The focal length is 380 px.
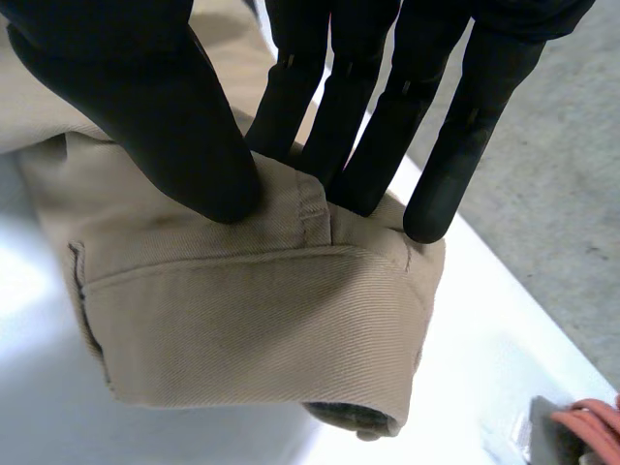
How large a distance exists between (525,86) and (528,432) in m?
0.459

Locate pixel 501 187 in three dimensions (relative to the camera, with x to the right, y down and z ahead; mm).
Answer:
(301, -65, 587)

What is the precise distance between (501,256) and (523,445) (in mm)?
359

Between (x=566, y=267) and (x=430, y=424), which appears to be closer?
(x=430, y=424)

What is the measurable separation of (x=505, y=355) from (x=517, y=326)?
0.092 metres

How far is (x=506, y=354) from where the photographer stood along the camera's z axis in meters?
0.396

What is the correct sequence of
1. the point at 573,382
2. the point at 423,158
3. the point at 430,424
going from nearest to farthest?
the point at 430,424 → the point at 573,382 → the point at 423,158

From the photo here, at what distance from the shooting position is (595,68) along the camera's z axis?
19.65 inches

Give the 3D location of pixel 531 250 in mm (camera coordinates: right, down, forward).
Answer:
(343, 32, 579)

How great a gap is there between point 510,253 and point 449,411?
393mm

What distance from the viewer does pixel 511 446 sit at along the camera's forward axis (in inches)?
11.37

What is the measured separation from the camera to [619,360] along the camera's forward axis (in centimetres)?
54.0

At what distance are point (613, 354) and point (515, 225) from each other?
0.735 ft

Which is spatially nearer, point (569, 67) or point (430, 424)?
point (430, 424)

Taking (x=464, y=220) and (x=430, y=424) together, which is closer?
(x=430, y=424)

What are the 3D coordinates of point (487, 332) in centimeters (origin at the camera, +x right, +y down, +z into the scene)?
(19.3, 11.0, 40.5)

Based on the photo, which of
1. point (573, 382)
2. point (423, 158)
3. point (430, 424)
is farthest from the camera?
point (423, 158)

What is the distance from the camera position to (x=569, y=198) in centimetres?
54.0

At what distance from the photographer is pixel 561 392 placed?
415 mm

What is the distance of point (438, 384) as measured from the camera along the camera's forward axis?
0.297 m

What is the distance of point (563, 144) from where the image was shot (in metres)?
0.533

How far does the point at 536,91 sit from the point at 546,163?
10.3 cm

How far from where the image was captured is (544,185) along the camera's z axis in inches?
21.78
